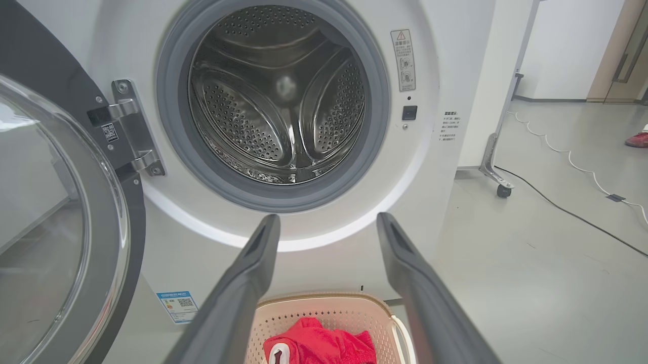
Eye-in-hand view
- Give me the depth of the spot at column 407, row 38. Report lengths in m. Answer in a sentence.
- The spot at column 407, row 38 sits about 0.307 m away.
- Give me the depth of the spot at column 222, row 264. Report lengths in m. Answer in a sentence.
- I'd say 0.430 m.
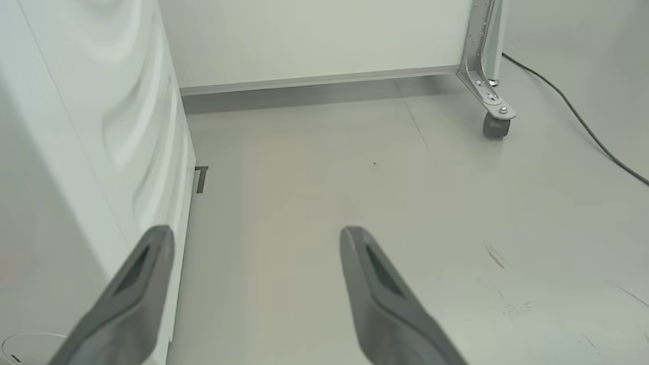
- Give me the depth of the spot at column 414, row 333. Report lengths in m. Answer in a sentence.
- The spot at column 414, row 333 sits about 0.076 m away.
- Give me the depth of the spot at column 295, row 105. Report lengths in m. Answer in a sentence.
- I'd say 0.941 m.
